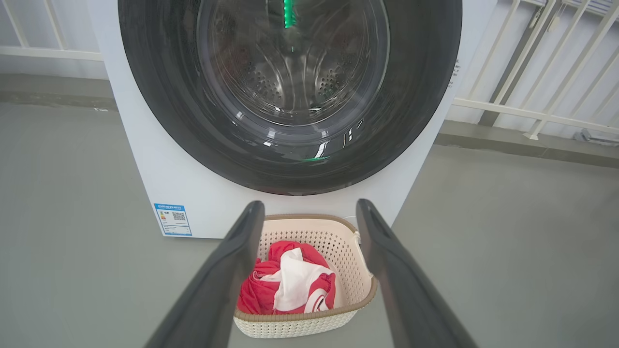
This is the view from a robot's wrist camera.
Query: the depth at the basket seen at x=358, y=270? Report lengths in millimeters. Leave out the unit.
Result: 520
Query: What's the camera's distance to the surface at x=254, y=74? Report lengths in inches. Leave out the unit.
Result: 16.7
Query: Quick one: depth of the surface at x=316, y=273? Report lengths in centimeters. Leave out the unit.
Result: 47.9
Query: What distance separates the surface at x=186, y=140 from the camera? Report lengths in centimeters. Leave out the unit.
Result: 39.0
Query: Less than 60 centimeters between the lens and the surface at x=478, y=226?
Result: no
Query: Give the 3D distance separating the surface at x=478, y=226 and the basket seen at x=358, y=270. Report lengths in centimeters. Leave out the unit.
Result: 68.2
